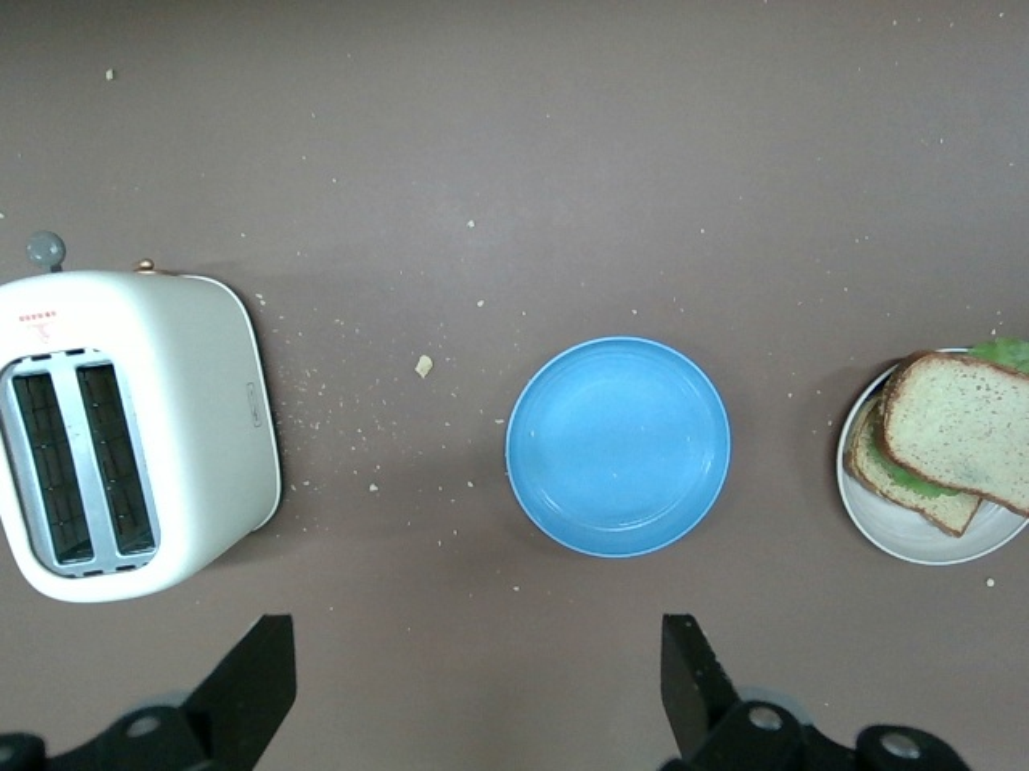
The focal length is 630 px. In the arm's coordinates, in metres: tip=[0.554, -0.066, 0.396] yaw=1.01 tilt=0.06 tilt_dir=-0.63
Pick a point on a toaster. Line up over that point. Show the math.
Toaster: pixel (140, 458)
Going straight down, the gripper lands at: (510, 395)
Gap right in the picture: about -0.236 m
Gap up in the picture: about -0.011 m
Picture right, in the arm's axes = (cos(yaw), sin(yaw)) = (cos(1.01), sin(1.01)) = (0.532, 0.847)
Picture up, in the arm's axes = (-sin(yaw), cos(yaw)) = (-0.847, 0.532)
Move = gap right * picture right + gap up * picture up = -0.236 * (0.532, 0.847) + (-0.011) * (-0.847, 0.532) = (-0.116, -0.206) m
New position = tip + move = (0.554, -0.066) + (-0.116, -0.206) = (0.438, -0.272) m
Distance to move = sqrt((-0.116)^2 + (-0.206)^2) = 0.236 m
Lined up to begin with (within 0.02 m)? 0.236 >= 0.02, so no
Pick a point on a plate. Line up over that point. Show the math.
Plate: pixel (619, 424)
Going straight down, the gripper lands at: (510, 395)
Gap right in the picture: about 0.098 m
Gap up in the picture: about -0.028 m
Picture right, in the arm's axes = (cos(yaw), sin(yaw)) = (cos(1.01), sin(1.01)) = (0.532, 0.847)
Picture up, in the arm's axes = (-sin(yaw), cos(yaw)) = (-0.847, 0.532)
Move = gap right * picture right + gap up * picture up = 0.098 * (0.532, 0.847) + (-0.028) * (-0.847, 0.532) = (0.076, 0.068) m
New position = tip + move = (0.554, -0.066) + (0.076, 0.068) = (0.630, 0.002) m
Distance to move = sqrt(0.076^2 + 0.068^2) = 0.102 m
Lined up to begin with (within 0.02 m)? 0.102 >= 0.02, so no
